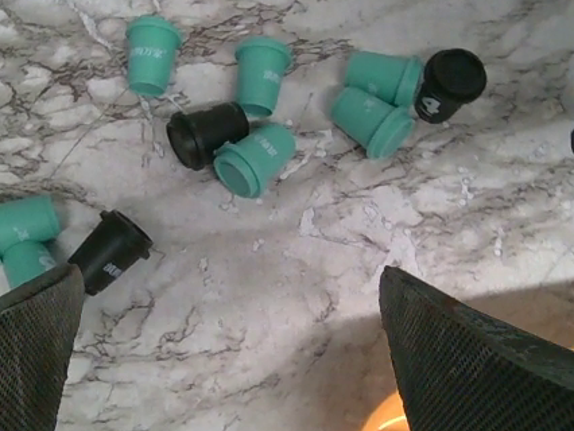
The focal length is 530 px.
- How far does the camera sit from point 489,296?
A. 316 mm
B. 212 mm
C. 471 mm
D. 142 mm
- A. 316 mm
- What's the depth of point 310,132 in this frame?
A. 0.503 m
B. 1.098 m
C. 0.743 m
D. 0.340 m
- D. 0.340 m
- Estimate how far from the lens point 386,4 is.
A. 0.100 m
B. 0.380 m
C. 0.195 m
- B. 0.380 m
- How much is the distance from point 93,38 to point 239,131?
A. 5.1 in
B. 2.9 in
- A. 5.1 in
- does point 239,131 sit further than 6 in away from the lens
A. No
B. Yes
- B. Yes
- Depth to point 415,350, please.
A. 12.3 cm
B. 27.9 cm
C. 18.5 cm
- A. 12.3 cm
